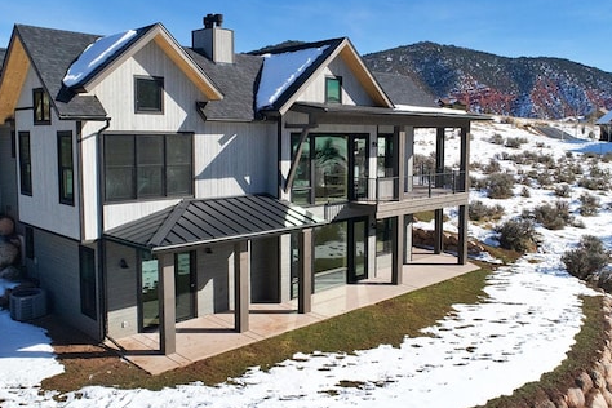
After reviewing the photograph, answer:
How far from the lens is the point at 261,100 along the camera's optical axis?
15.6 metres

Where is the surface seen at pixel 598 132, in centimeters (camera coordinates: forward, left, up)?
(6623, -3818, 938)

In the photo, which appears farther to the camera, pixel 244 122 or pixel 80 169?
pixel 244 122

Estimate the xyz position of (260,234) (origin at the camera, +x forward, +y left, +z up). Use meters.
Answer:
(13.02, 1.16, -0.76)

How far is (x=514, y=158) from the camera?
134 feet

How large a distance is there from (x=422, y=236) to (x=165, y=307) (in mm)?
14586

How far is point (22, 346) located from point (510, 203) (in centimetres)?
2446

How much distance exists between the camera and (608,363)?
39.9 feet

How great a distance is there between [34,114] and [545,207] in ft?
76.1

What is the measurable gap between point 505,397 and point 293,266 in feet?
25.0

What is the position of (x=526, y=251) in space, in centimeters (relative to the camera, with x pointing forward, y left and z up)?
(2241, -961, -204)

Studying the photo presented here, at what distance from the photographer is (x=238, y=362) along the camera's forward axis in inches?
463

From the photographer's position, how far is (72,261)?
13.5m

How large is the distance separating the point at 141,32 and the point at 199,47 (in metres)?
4.51

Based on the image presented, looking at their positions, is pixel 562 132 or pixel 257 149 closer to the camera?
pixel 257 149

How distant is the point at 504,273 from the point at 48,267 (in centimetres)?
1558

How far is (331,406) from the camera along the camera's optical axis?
9.47 m

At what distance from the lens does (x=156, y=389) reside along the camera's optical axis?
34.1 ft

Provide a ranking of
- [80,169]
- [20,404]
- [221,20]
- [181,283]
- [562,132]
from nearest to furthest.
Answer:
[20,404], [80,169], [181,283], [221,20], [562,132]

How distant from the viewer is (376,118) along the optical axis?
16.0 metres

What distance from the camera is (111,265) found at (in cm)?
1274

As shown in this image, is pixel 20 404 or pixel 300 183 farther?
pixel 300 183

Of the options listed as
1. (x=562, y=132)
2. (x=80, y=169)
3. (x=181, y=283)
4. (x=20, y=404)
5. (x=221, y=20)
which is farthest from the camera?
(x=562, y=132)
